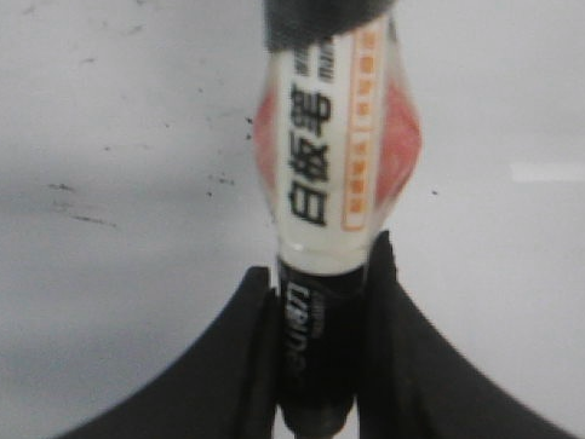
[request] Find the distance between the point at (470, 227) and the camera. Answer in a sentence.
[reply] I'd estimate 7.3 inches.
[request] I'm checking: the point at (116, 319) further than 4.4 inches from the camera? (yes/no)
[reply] yes
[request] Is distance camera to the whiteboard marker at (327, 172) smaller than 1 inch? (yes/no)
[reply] no
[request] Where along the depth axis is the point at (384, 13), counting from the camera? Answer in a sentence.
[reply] The point at (384, 13) sits about 3.1 inches away.
